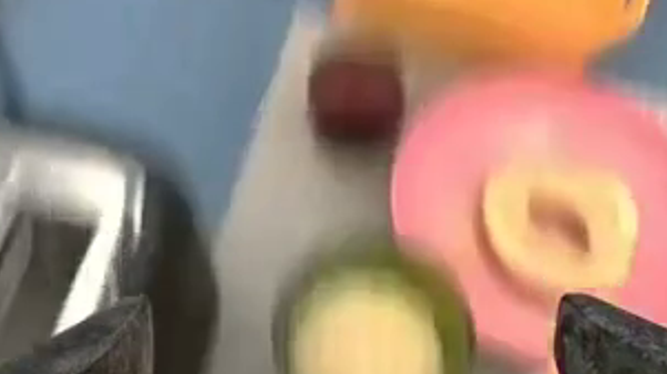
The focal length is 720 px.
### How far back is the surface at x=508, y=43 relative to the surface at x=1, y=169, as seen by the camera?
14.9 centimetres

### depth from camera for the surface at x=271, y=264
44.1 centimetres

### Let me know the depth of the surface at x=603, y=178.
47.1 centimetres

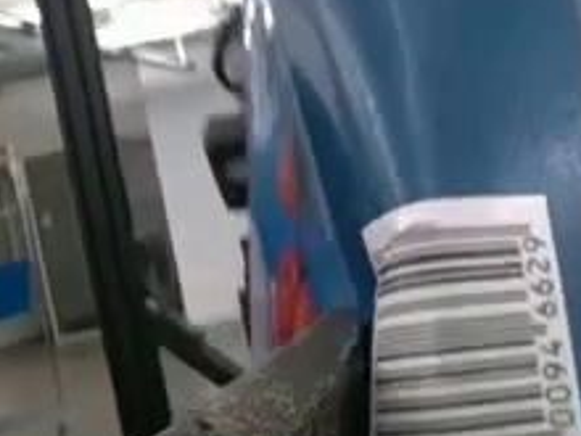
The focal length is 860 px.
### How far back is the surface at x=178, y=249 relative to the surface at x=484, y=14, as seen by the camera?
455.5 centimetres

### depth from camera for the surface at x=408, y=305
9.2 centimetres

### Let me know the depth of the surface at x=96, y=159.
76.3 centimetres

